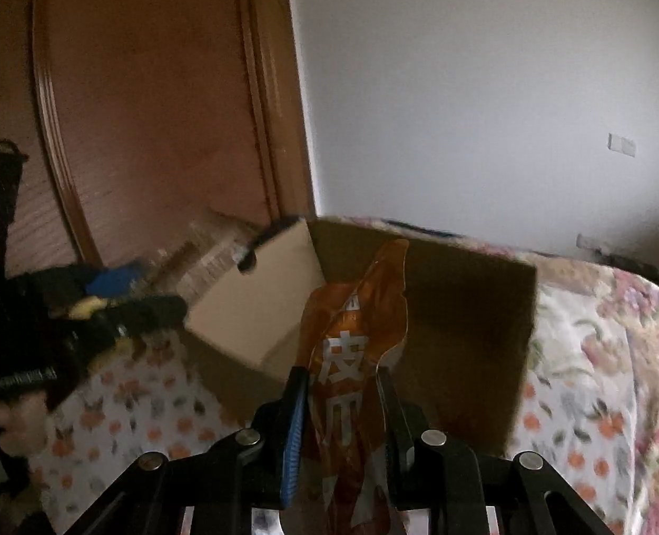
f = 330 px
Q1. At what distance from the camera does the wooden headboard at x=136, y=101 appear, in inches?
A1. Maybe 26.4 in.

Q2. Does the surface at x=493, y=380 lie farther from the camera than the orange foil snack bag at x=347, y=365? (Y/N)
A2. Y

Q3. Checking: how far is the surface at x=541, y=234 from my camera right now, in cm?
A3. It's roughly 161.3 cm from the lens.

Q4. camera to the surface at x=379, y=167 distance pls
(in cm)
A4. The depth is 199.8 cm.

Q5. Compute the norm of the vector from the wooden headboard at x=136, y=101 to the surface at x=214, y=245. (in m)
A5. Around 0.791 m, point to point.

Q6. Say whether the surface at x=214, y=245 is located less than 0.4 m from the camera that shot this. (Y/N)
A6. Y

